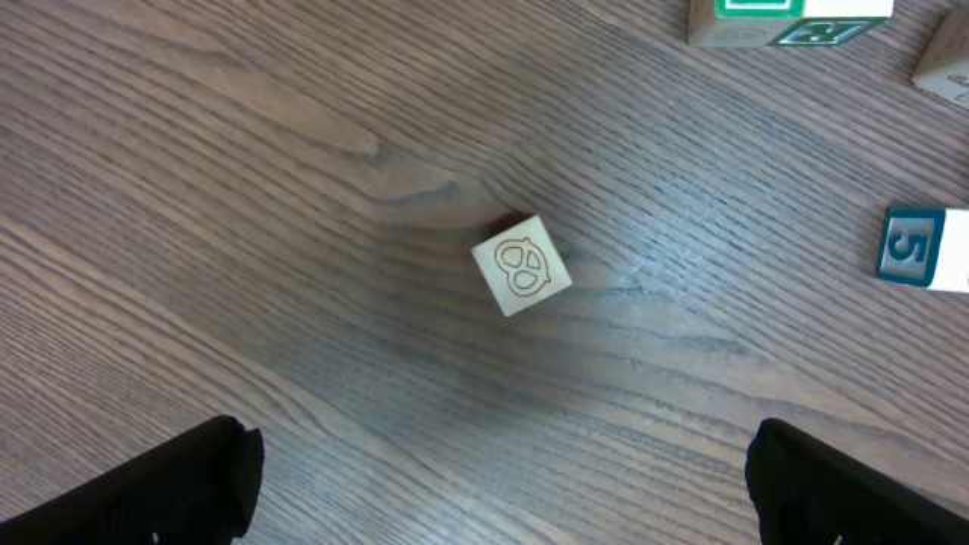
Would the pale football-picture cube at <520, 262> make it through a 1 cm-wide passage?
No
